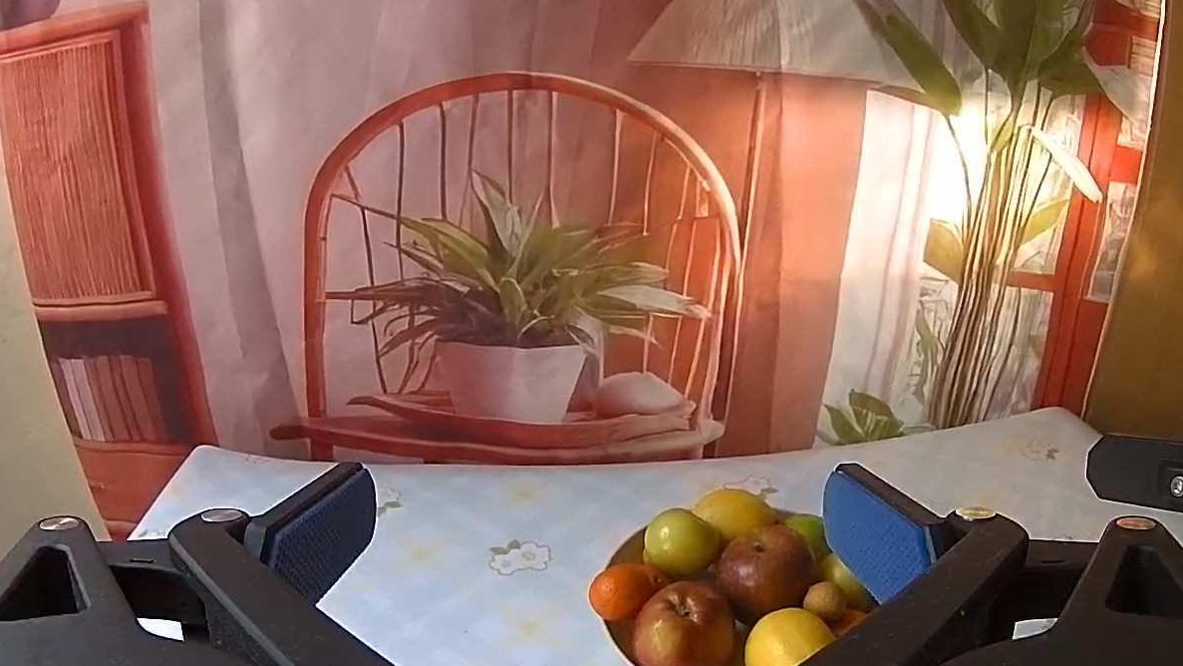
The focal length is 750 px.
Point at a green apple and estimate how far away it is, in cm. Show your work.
Location: (680, 545)
Endpoints: (662, 570), (698, 516)
Span in the image = √((698 - 662)² + (570 - 516)²) = 65 px
Physical span ≈ 4.1 cm
Distance = focal length · physical span / span in the image = 750 · 4.1 / 65 = 47.3 cm
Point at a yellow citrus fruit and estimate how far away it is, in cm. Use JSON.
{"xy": [790, 635], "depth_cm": 37.0}
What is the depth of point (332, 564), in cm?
11.7
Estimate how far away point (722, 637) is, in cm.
38.7
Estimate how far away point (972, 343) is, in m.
0.75
